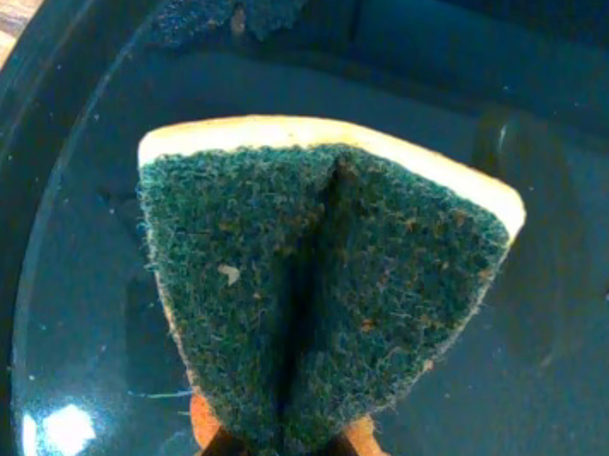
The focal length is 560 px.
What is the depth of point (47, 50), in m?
0.14
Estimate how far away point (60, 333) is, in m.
0.16
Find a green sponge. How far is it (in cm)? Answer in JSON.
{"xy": [332, 234], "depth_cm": 7.7}
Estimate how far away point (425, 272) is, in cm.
7.3
